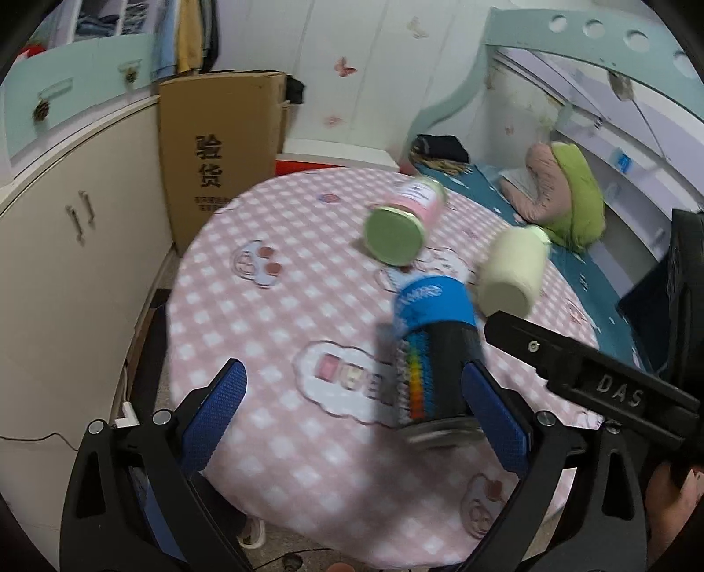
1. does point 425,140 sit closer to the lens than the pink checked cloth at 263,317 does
No
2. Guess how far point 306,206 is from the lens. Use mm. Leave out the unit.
343
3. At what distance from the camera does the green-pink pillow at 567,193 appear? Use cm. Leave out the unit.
107.7
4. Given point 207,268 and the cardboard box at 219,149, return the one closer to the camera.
point 207,268
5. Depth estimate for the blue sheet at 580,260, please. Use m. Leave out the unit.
1.166
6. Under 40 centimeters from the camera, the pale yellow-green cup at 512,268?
Yes
